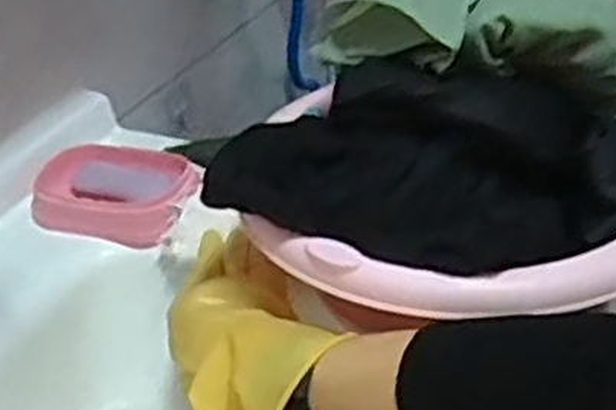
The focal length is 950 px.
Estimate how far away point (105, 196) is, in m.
0.76
